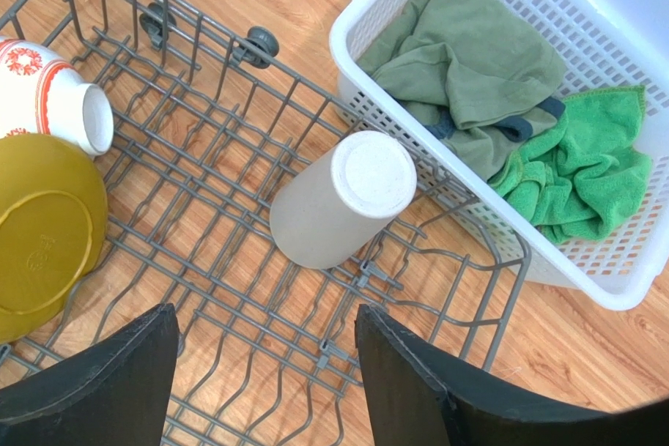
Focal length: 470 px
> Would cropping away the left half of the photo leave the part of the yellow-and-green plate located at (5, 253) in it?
No
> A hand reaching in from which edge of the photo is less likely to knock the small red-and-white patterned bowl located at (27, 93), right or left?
Right
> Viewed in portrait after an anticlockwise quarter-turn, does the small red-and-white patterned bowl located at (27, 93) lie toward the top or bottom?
Bottom
